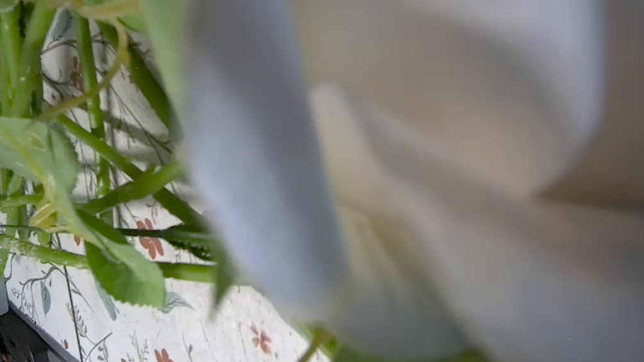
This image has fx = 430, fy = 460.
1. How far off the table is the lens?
3.5 inches
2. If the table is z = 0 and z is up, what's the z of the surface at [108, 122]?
0.0 inches
